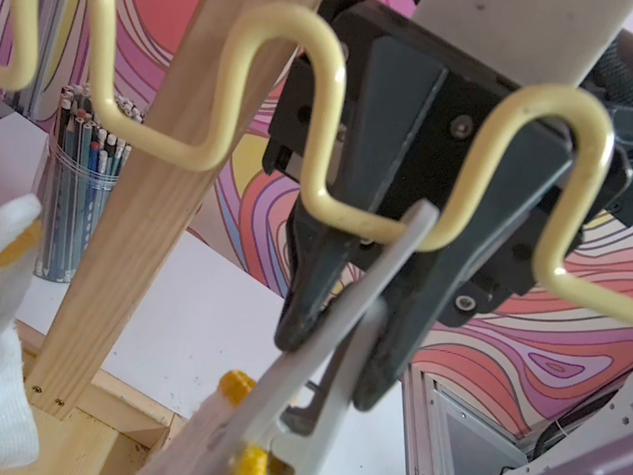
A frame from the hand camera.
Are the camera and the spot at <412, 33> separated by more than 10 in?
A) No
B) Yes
A)
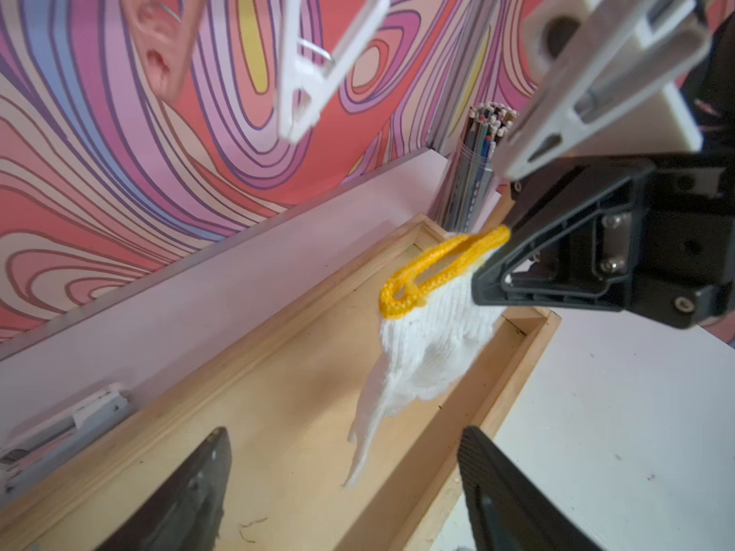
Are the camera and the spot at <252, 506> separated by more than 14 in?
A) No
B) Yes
A)
